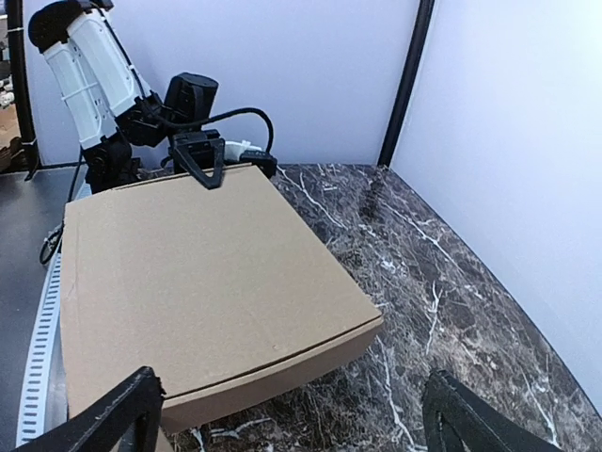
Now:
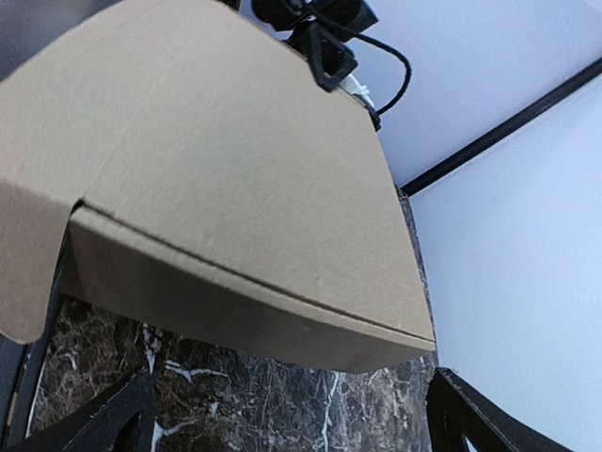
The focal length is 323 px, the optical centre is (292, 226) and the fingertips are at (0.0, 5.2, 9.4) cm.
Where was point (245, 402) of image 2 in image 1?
[298, 433]
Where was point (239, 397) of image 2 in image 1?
[290, 431]
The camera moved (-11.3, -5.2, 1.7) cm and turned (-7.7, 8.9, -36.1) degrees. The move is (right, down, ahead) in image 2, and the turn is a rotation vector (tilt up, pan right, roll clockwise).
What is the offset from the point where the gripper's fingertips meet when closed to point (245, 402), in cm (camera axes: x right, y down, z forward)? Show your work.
Same point in image 1: (298, 433)
Lens distortion: too large to triangulate
Depth by eye ≈ 30.6 cm
Right of the camera ≈ -5.0 cm
Down from the camera ≈ 18.7 cm
Offset = (right, down, depth) − fingertips = (-5.0, 18.7, 30.6) − (0.0, 5.2, 9.4) = (-5.0, 13.5, 21.2) cm
Would the fingertips close on that exact spot? no
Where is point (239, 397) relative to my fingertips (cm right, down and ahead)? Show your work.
Same point in image 1: (290, 431)
Lens distortion: too large to triangulate
Depth by eye ≈ 30.5 cm
Right of the camera ≈ -5.6 cm
Down from the camera ≈ 18.0 cm
Offset = (right, down, depth) − fingertips = (-5.6, 18.0, 30.5) − (0.0, 5.2, 9.4) = (-5.6, 12.8, 21.1) cm
Would the fingertips close on that exact spot? no
